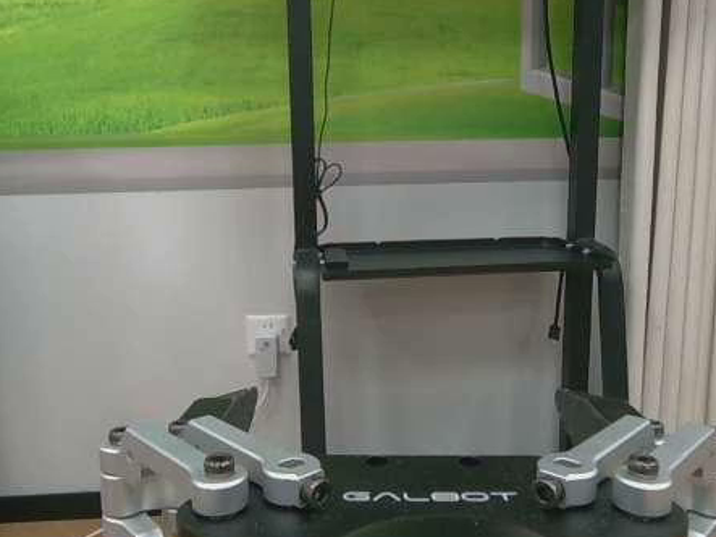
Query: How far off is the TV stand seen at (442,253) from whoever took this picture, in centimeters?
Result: 111cm
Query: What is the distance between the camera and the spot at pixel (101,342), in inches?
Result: 51in
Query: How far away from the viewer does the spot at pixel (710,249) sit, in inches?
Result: 46in
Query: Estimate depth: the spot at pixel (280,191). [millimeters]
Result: 1257mm
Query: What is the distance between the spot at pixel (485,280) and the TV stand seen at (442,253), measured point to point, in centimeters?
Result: 24cm
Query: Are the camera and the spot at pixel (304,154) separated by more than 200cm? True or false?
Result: false
